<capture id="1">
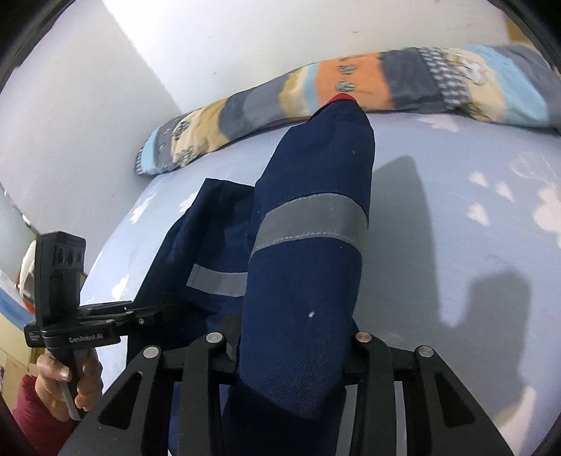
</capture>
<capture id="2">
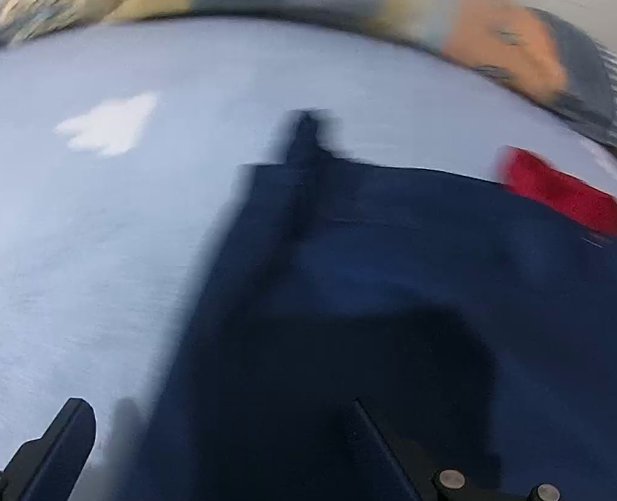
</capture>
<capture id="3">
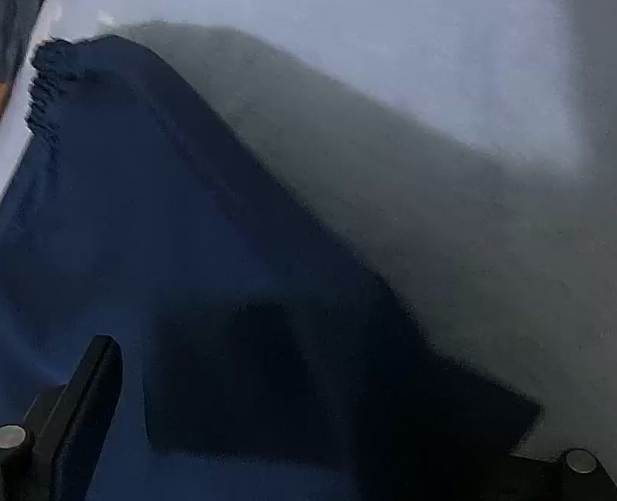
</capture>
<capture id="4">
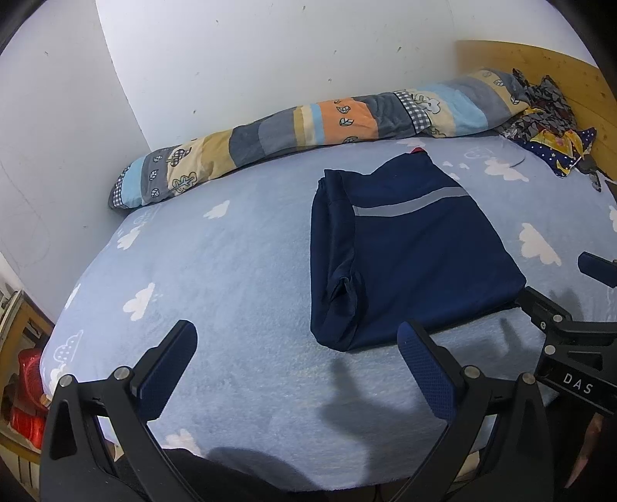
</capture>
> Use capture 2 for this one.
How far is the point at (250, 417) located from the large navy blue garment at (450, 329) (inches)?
3.6
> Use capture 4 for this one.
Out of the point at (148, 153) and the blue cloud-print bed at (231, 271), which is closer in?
blue cloud-print bed at (231, 271)
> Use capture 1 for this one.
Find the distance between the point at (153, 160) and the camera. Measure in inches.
29.3
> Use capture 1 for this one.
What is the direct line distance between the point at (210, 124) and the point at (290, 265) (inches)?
26.0
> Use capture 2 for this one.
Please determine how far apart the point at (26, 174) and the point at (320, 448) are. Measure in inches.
9.6
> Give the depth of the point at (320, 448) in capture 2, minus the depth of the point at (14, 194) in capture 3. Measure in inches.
-5.1
